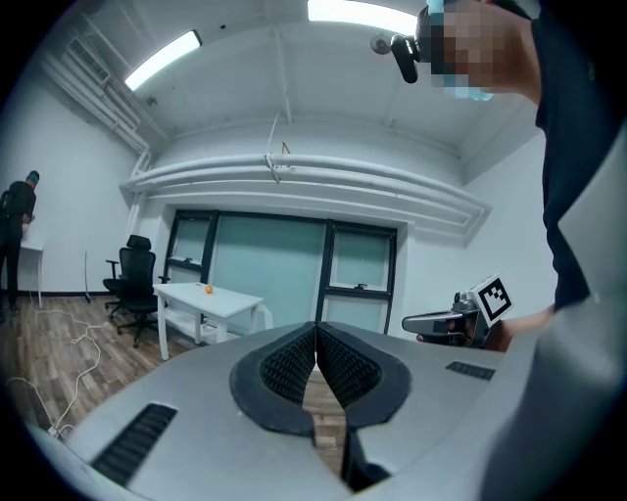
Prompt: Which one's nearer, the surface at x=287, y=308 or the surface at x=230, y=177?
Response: The surface at x=230, y=177 is closer.

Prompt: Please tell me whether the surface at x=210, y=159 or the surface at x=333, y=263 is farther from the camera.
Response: Probably the surface at x=333, y=263.

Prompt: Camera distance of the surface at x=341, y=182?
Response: 1.41 meters.

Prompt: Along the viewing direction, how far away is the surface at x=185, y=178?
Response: Its depth is about 1.43 meters.

